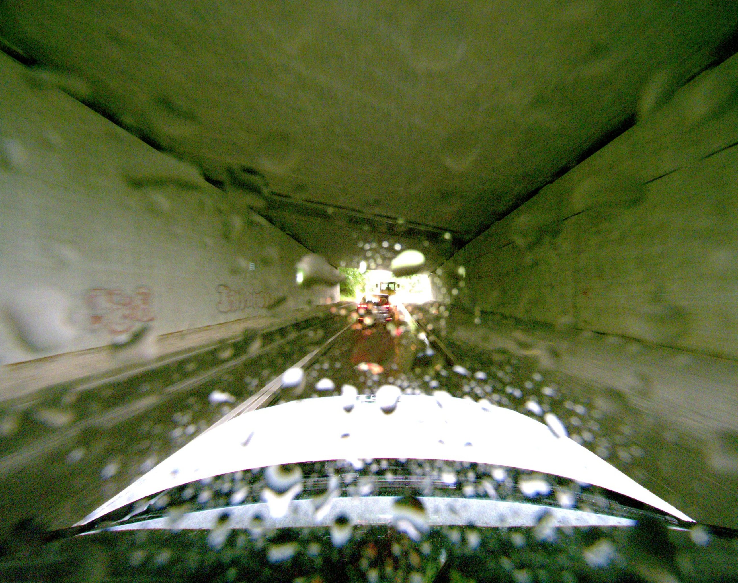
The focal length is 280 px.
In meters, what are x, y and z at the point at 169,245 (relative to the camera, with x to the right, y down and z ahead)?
(-7.21, -1.55, 9.74)

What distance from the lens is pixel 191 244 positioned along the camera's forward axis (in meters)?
10.8

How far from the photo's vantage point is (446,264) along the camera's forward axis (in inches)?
1247

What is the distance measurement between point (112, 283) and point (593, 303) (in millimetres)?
14130

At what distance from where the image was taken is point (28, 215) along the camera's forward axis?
5940 mm

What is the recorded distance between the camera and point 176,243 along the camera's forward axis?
10.0 m

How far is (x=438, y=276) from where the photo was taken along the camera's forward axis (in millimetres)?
37342

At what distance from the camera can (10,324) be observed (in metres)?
5.61

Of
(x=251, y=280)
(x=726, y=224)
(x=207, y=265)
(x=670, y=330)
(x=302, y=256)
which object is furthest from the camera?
(x=302, y=256)

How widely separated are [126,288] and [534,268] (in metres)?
14.9

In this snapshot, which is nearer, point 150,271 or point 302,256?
point 150,271

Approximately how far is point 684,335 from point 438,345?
17.0 ft

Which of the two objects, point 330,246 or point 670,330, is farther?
point 330,246

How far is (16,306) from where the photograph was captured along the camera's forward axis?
18.7 ft

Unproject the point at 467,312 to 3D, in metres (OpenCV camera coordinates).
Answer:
(5.92, 1.43, 17.44)

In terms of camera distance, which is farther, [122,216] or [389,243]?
[389,243]

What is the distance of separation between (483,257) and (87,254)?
745 inches

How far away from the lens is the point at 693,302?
573 cm

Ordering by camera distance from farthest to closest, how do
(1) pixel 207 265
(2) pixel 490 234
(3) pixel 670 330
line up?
(2) pixel 490 234 > (1) pixel 207 265 > (3) pixel 670 330

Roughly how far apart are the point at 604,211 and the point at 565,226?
185 centimetres

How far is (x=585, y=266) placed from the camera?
29.0 feet

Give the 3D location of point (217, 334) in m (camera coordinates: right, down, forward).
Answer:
(-5.48, 1.54, 9.66)

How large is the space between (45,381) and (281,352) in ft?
13.0
